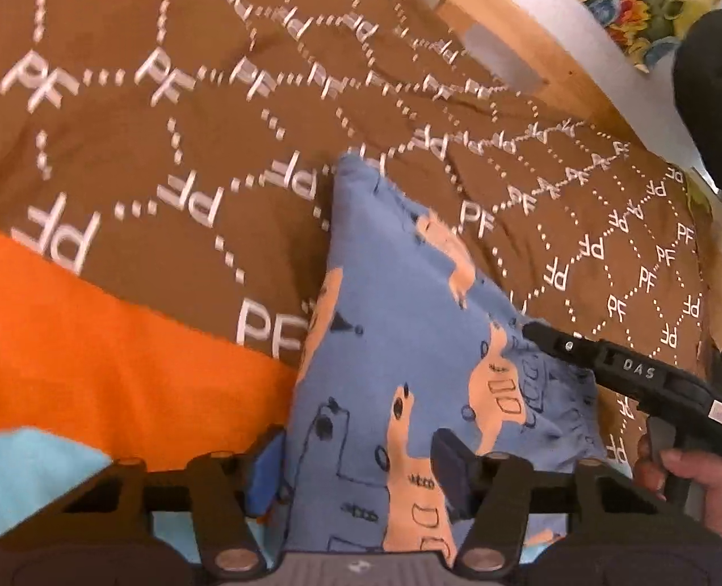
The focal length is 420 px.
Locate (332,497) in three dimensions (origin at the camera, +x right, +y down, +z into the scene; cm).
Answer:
(-1.0, 7.0, 13.3)

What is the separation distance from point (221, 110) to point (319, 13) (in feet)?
0.568

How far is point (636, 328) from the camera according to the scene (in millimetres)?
383

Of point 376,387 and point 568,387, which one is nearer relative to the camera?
point 376,387

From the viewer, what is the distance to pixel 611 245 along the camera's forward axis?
38.6 cm

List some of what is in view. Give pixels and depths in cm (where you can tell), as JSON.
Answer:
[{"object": "orange band", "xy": [44, 310]}, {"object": "brown bedspread", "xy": [129, 112], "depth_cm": 16.6}]

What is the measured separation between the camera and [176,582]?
46mm

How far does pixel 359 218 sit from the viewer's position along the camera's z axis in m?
0.200

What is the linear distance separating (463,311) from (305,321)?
0.268 feet

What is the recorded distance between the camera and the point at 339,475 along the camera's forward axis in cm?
13.8

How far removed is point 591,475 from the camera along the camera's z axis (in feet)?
0.258

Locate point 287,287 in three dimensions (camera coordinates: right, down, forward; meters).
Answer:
(-0.035, -0.003, 0.196)

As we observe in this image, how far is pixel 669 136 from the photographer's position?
61.1 centimetres

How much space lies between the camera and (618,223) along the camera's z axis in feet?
1.325

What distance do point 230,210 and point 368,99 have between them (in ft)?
0.597

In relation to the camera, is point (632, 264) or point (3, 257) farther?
point (632, 264)

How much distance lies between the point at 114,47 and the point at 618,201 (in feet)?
1.666

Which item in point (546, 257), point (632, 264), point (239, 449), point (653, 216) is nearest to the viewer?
point (239, 449)
